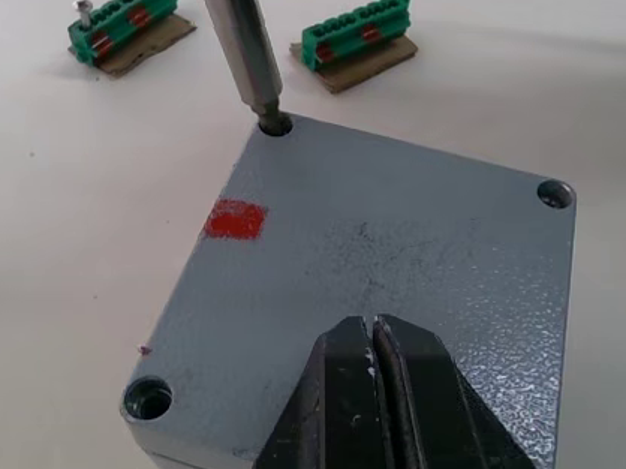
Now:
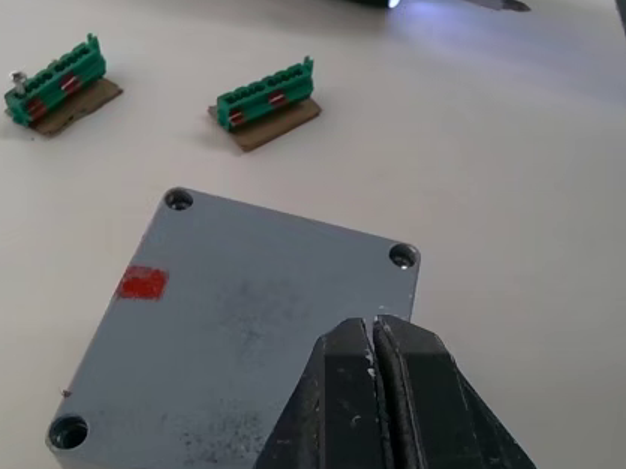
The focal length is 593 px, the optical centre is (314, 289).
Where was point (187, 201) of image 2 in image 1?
[286, 126]
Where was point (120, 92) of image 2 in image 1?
[193, 28]
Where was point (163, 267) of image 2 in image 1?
[260, 202]
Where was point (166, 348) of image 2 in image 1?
[268, 299]
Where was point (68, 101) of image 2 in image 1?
[137, 37]
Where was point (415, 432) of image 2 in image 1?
on the gripper
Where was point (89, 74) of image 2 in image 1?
[159, 7]
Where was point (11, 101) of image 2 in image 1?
[75, 34]
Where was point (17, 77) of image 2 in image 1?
[82, 5]
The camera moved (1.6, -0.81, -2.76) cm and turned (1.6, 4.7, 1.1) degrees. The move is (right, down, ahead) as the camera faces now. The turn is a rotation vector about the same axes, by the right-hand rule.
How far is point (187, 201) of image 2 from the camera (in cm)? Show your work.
Same point in image 1: (286, 126)
Lens distortion: small
Without the rotation = (286, 126) rotated by (-1.6, -4.7, -1.1) degrees = (234, 144)
Parallax in y = 144 - 201 = -57 px
Pixels from centre = 144 - 289 = -145 px
Depth = (focal length * move down - pixels from centre * move ahead) / parallax = (593 * (-0.81) - (-145) * (-2.76)) / (-57) = (-480.33 - 400.2) / (-57) = -880.53 / (-57) = 15.4 cm
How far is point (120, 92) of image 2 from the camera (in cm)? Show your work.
Same point in image 1: (193, 28)
Lens distortion: small
Without the rotation = (193, 28) rotated by (-1.6, -4.7, -1.1) degrees = (138, 45)
Parallax in y = 45 - 92 = -47 px
Pixels from centre = 45 - 289 = -244 px
Depth = (focal length * move down - pixels from centre * move ahead) / parallax = (593 * (-0.81) - (-244) * (-2.76)) / (-47) = (-480.33 - 673.44) / (-47) = -1153.77 / (-47) = 24.5 cm
